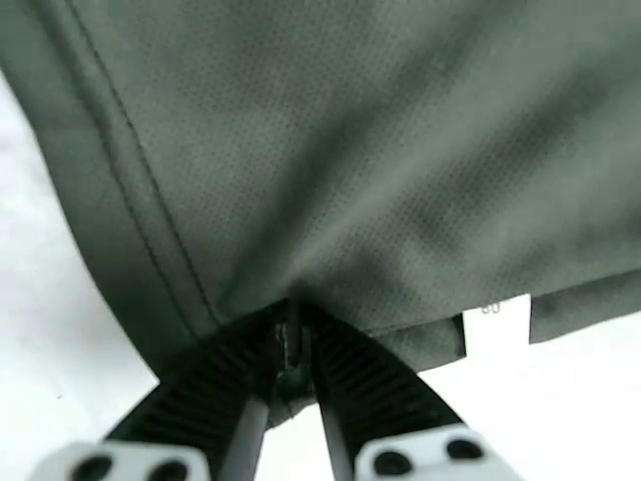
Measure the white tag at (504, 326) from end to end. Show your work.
True span: about 1.8 cm
Edges: (465, 333), (529, 322)
Apparent span = sqrt((529 - 465)^2 + (333 - 322)^2) = 65 px
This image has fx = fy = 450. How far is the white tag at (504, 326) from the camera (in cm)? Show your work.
Distance from the camera = focal length * true span / apparent span = 450 * 1.8 / 65 = 12.5 cm
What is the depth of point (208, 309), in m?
0.12
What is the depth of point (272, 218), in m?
0.12
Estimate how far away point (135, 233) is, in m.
0.12
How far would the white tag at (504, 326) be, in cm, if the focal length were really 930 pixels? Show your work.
Distance from the camera = focal length * true span / apparent span = 930 * 1.8 / 65 = 25.8 cm
